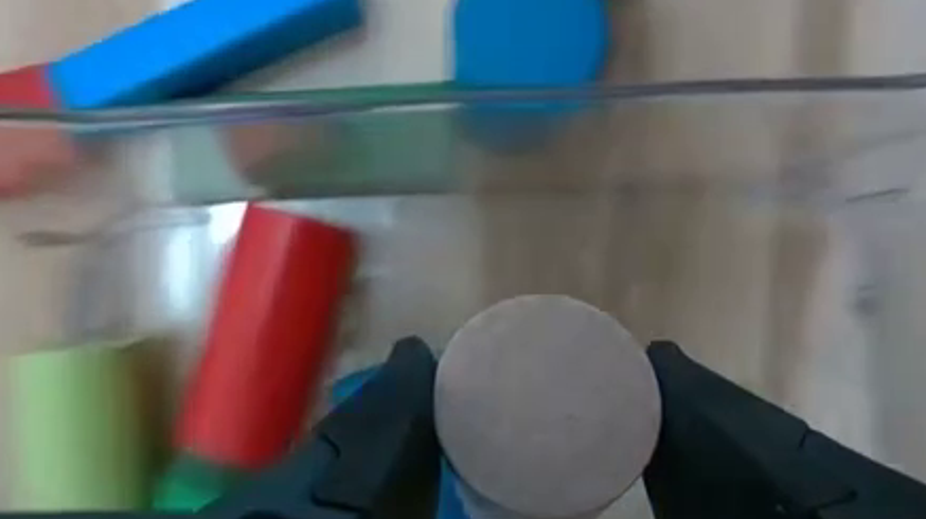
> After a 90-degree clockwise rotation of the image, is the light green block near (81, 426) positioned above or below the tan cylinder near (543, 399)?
above
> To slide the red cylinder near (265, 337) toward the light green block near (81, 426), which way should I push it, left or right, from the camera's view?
left
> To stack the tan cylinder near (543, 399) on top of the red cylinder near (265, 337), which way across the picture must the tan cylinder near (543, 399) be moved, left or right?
left
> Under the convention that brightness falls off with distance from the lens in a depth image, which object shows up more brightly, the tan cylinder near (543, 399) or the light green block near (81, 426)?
the tan cylinder
